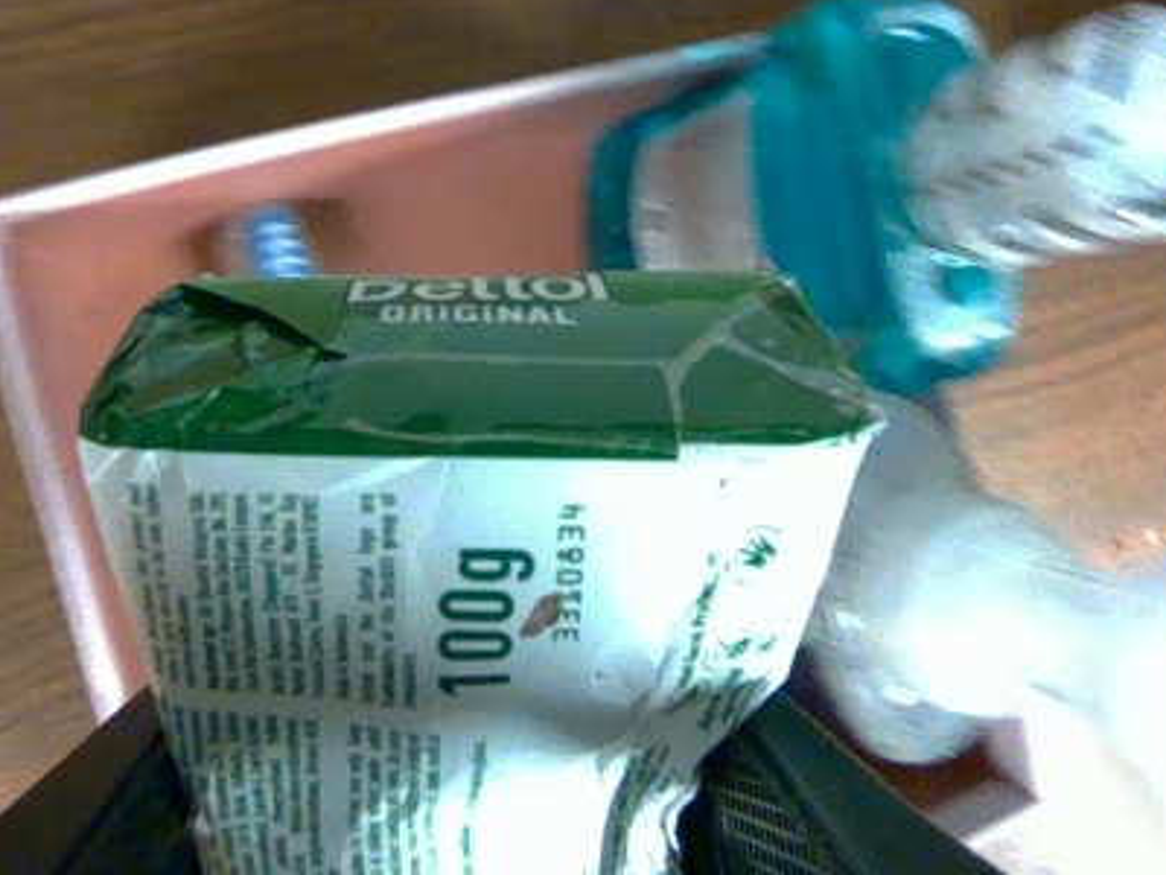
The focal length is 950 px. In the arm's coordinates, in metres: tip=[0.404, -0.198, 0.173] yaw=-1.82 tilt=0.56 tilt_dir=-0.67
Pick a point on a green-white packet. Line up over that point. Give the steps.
Green-white packet: at (467, 491)
Spot straight below the gripper: (457, 687)
Error right in the picture ≈ -0.008 m
Error up in the picture ≈ 0.023 m
Picture right, in the arm's axes = (cos(yaw), sin(yaw)) = (cos(-1.82), sin(-1.82)) = (-0.247, -0.969)
Picture up, in the arm's axes = (-sin(yaw), cos(yaw)) = (0.969, -0.247)
Move = error right × picture right + error up × picture up = -0.008 × (-0.247, -0.969) + 0.023 × (0.969, -0.247) = (0.024, 0.002) m
New position = tip + move = (0.404, -0.198) + (0.024, 0.002) = (0.428, -0.196) m
Length of the move = √(0.024² + 0.002²) = 0.024 m
Lined up before the move (within 0.02 m)? 0.024 ≥ 0.02, so no
